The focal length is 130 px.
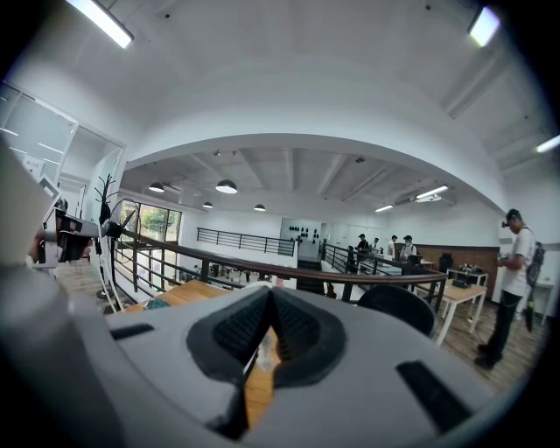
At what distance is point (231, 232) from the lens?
699.2cm

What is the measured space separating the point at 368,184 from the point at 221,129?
5.002 metres

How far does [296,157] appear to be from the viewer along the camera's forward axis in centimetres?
387.6

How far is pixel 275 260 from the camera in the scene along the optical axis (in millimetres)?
6498

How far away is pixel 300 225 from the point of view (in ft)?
22.017

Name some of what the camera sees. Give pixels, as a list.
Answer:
- pale strip [265,348]

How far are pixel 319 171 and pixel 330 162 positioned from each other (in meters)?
0.696

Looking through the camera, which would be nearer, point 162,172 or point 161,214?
point 162,172

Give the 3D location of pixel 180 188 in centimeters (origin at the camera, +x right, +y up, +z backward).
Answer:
(-377.1, 142.0, -461.8)

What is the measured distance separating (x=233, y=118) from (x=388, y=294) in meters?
1.769

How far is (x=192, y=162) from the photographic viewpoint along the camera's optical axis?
4.132 metres

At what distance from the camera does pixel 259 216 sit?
687.4cm

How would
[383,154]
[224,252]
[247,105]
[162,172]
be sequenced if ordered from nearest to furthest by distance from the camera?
[383,154]
[247,105]
[162,172]
[224,252]

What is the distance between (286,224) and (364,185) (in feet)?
13.156

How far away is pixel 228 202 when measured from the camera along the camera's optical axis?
22.679 feet

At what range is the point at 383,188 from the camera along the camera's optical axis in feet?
13.696

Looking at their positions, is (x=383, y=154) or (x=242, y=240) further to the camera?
(x=242, y=240)

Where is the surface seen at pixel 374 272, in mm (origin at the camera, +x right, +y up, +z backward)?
(2075, -1017, -2256)
